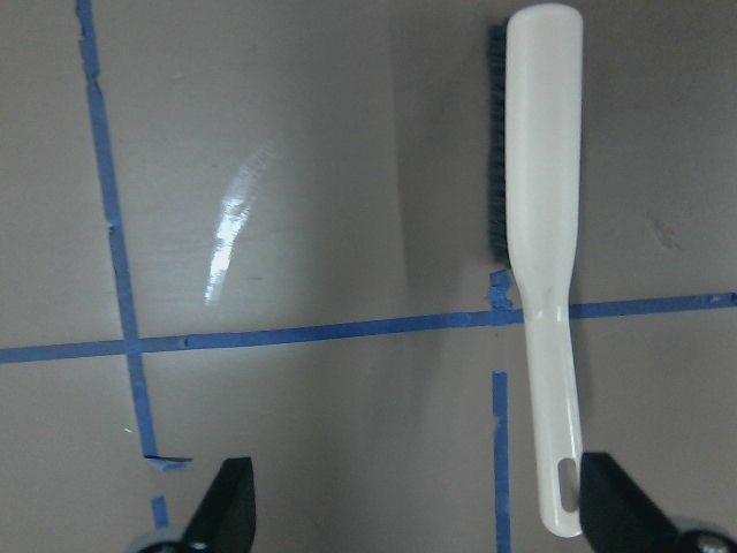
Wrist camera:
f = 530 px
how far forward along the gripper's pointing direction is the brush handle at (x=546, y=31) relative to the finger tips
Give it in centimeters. 12.3
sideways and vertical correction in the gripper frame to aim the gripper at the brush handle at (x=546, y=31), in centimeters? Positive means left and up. (-7.3, 16.6)
